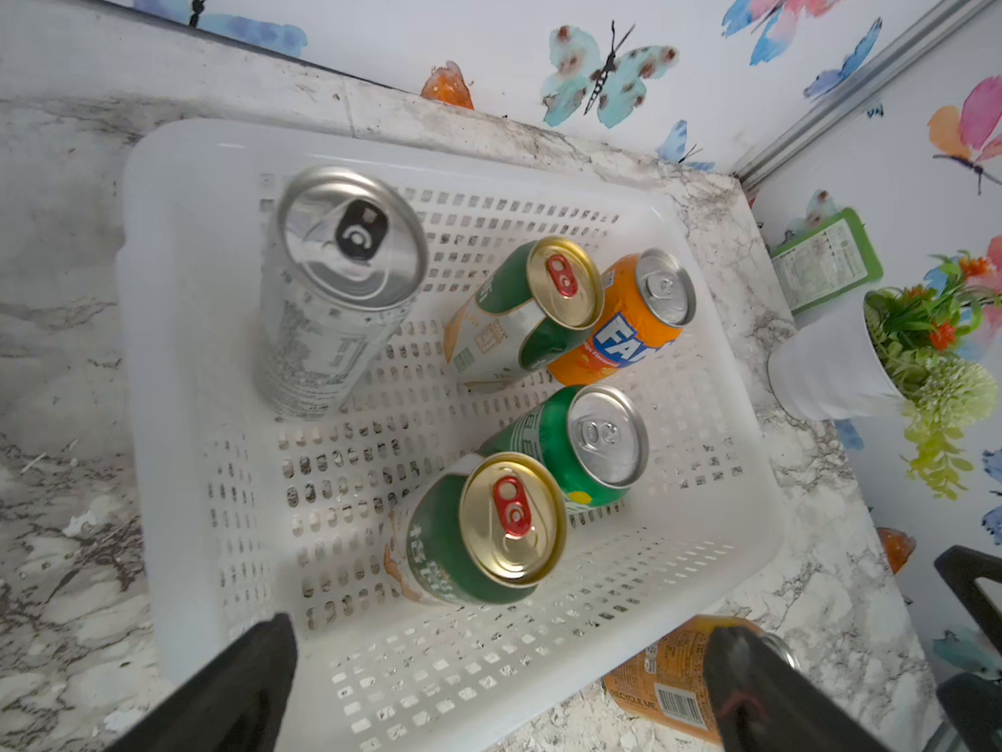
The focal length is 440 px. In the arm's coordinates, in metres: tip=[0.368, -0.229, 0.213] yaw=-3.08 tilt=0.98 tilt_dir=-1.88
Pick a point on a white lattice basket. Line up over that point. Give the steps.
White lattice basket: pixel (265, 499)
Spot straight below the gripper: (338, 620)
Error right in the image ≈ -0.048 m
Error up in the image ≈ 0.057 m
Image right, in the arm's axes = (cos(yaw), sin(yaw)) = (cos(-3.08), sin(-3.08)) = (-0.998, -0.062)
Image up, in the arm's axes = (-sin(yaw), cos(yaw)) = (0.062, -0.998)
Move = error right · image right + error up · image up = -0.048 · (-0.998, -0.062) + 0.057 · (0.062, -0.998) = (0.051, -0.054) m
Goal = tip + move = (0.368, -0.229) + (0.051, -0.054) = (0.419, -0.283) m
Length of the move = √(0.051² + (-0.054)²) = 0.074 m
Already lined up (within 0.02 m)? 0.074 ≥ 0.02, so no
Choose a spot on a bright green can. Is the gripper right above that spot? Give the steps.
Bright green can: pixel (582, 430)
Spot straight below the gripper: (338, 620)
Error right in the image ≈ 0.089 m
Error up in the image ≈ 0.084 m
Image right, in the arm's axes = (cos(yaw), sin(yaw)) = (cos(-3.08), sin(-3.08)) = (-0.998, -0.062)
Image up, in the arm's axes = (-sin(yaw), cos(yaw)) = (0.062, -0.998)
Move = error right · image right + error up · image up = 0.089 · (-0.998, -0.062) + 0.084 · (0.062, -0.998) = (-0.084, -0.089) m
Goal = tip + move = (0.368, -0.229) + (-0.084, -0.089) = (0.284, -0.318) m
Length of the move = √((-0.084)² + (-0.089)²) = 0.122 m
Lined up (within 0.02 m)? 0.122 ≥ 0.02, so no
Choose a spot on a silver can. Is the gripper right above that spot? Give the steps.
Silver can: pixel (344, 243)
Spot straight below the gripper: (338, 620)
Error right in the image ≈ -0.040 m
Error up in the image ≈ 0.116 m
Image right, in the arm's axes = (cos(yaw), sin(yaw)) = (cos(-3.08), sin(-3.08)) = (-0.998, -0.062)
Image up, in the arm's axes = (-sin(yaw), cos(yaw)) = (0.062, -0.998)
Move = error right · image right + error up · image up = -0.040 · (-0.998, -0.062) + 0.116 · (0.062, -0.998) = (0.047, -0.113) m
Goal = tip + move = (0.368, -0.229) + (0.047, -0.113) = (0.415, -0.342) m
Length of the move = √(0.047² + (-0.113)²) = 0.122 m
Lined up (within 0.02 m)? 0.122 ≥ 0.02, so no
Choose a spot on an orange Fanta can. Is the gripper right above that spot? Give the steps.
Orange Fanta can: pixel (648, 312)
Spot straight below the gripper: (338, 620)
Error right in the image ≈ 0.145 m
Error up in the image ≈ 0.165 m
Image right, in the arm's axes = (cos(yaw), sin(yaw)) = (cos(-3.08), sin(-3.08)) = (-0.998, -0.062)
Image up, in the arm's axes = (-sin(yaw), cos(yaw)) = (0.062, -0.998)
Move = error right · image right + error up · image up = 0.145 · (-0.998, -0.062) + 0.165 · (0.062, -0.998) = (-0.134, -0.174) m
Goal = tip + move = (0.368, -0.229) + (-0.134, -0.174) = (0.234, -0.403) m
Length of the move = √((-0.134)² + (-0.174)²) = 0.220 m
Lined up (within 0.02 m)? 0.220 ≥ 0.02, so no
